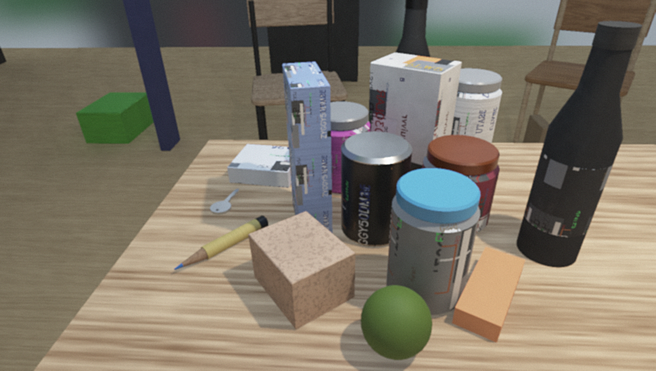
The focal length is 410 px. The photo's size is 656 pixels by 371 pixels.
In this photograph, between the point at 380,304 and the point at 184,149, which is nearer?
the point at 380,304

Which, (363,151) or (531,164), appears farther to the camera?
(531,164)

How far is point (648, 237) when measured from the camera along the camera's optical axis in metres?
0.457

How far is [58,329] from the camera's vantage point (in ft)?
4.278

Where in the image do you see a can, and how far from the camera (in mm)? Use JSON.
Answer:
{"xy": [371, 184], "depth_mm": 406}

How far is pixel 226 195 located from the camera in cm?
54.9

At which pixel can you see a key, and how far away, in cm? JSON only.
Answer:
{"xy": [223, 205], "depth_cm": 52.3}

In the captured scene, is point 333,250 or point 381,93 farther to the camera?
point 381,93

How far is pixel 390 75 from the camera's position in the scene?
0.506m

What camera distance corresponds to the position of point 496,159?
0.426 metres

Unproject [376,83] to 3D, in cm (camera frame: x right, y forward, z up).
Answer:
(6.2, 52.3, 13.2)

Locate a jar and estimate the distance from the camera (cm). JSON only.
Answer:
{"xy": [433, 235], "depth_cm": 31.7}

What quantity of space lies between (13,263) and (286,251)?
1723 mm

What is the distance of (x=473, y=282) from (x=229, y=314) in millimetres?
226

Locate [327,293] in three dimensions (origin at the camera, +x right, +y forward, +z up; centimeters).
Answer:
(0.0, 36.0, -9.6)

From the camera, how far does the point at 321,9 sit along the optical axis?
2011 mm

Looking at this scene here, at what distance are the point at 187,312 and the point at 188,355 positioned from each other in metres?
0.047

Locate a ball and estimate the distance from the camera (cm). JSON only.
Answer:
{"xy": [396, 322], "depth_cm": 30.0}

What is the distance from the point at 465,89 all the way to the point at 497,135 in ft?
7.214

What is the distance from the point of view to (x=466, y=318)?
13.67 inches

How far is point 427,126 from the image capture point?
0.505m
